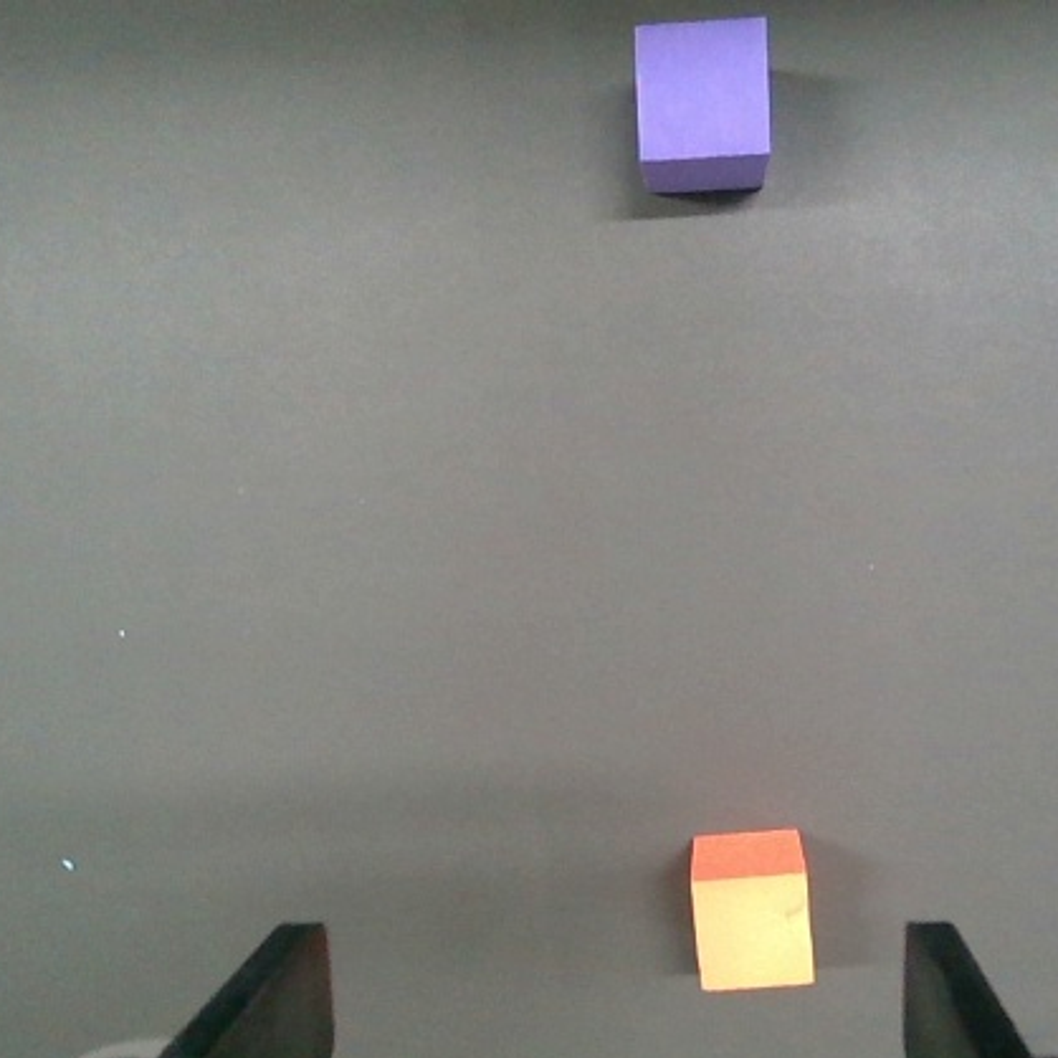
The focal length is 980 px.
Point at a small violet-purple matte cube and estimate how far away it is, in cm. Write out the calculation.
Pixel: (697, 69)
Edges: (639, 109), (768, 102)
Span in the image = sqrt((768 - 639)^2 + (109 - 102)^2) = 129 px
Physical span: about 6.0 cm
Depth = focal length * physical span / span in the image = 980 * 6.0 / 129 = 45.6 cm
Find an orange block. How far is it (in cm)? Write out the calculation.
Pixel: (747, 874)
Edges: (745, 834), (757, 988)
Span in the image = sqrt((757 - 745)^2 + (988 - 834)^2) = 154 px
Physical span: about 8.2 cm
Depth = focal length * physical span / span in the image = 980 * 8.2 / 154 = 52.2 cm
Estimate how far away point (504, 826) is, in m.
0.577
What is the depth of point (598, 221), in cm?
51.8
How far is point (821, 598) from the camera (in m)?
0.545
